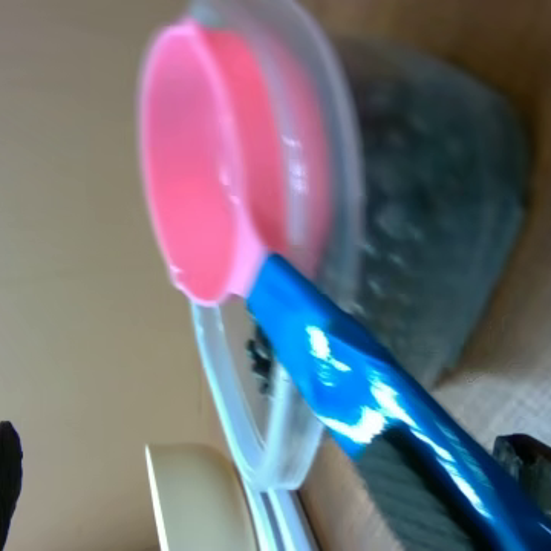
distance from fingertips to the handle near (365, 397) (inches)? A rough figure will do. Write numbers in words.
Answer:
One inch.
